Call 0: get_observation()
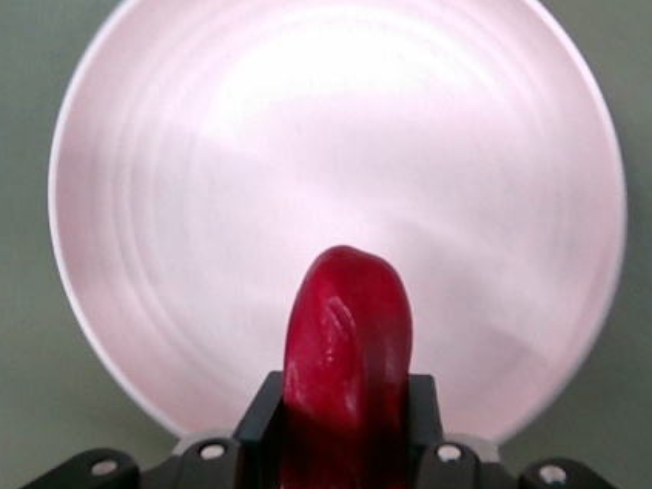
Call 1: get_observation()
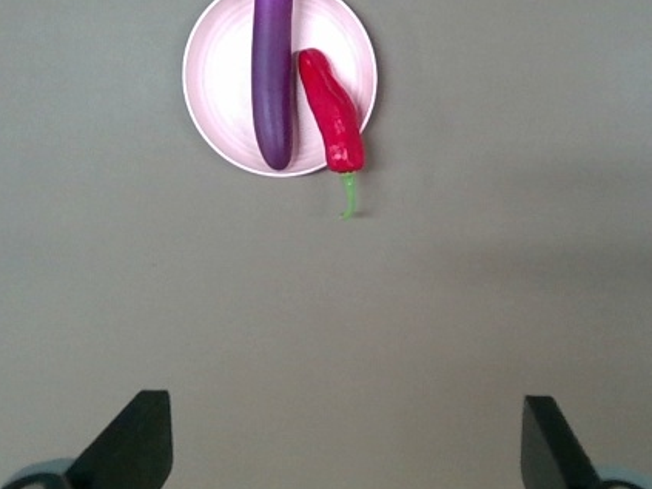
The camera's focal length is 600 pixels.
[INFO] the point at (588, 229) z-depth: 61cm
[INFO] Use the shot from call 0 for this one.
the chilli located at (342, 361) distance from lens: 14cm
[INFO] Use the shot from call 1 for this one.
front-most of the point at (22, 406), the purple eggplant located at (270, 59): the purple eggplant located at (270, 59)
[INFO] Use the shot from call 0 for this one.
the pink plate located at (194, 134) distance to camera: 23cm
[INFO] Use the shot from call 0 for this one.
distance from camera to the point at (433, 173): 22cm
